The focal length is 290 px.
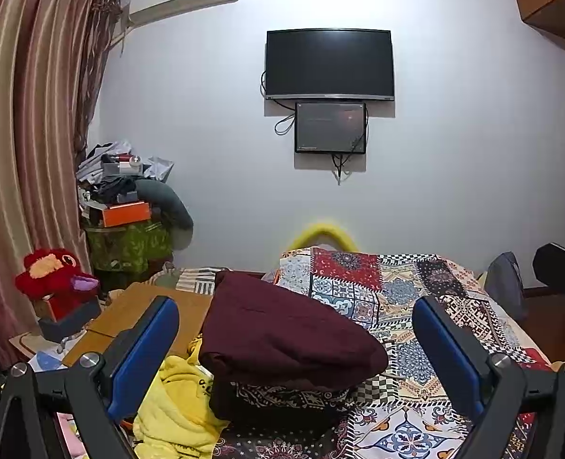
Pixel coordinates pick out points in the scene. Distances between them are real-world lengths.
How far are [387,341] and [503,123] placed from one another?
1.612m

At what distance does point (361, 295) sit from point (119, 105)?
6.509ft

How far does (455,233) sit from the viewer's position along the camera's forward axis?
1.567m

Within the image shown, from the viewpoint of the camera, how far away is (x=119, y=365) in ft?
0.261

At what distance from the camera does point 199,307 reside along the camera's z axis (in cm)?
92.1

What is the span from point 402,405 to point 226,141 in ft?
5.258

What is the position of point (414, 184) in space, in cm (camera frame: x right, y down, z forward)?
(75.5, -25.5, 154.3)

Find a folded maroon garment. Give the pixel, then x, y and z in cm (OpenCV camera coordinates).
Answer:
(285, 334), at (0.3, 14.9, 39.7)

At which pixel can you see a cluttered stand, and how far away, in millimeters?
[124, 239], 1441 millimeters

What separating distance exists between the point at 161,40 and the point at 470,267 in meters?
2.560

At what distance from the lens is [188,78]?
5.242 ft

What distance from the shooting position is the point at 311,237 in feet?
5.599

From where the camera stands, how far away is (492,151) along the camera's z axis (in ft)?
4.561

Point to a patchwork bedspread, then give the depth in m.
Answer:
(413,428), 0.357 m

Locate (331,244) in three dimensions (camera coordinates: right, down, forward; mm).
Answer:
(285, 87, 1701)

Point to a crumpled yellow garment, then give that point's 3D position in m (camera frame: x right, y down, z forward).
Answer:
(171, 414), at (-0.201, 0.333, 0.418)

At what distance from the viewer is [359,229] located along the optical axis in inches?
65.82

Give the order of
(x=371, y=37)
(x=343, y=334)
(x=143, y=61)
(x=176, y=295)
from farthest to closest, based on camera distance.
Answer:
(x=143, y=61), (x=371, y=37), (x=176, y=295), (x=343, y=334)

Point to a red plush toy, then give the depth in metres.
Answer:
(53, 274), 0.807 metres

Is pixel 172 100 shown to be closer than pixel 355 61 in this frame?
No

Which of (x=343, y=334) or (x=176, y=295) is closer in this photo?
(x=343, y=334)

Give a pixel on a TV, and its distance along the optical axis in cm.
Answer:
[329,62], 138.4 cm

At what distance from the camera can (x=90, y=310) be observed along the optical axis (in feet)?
3.099
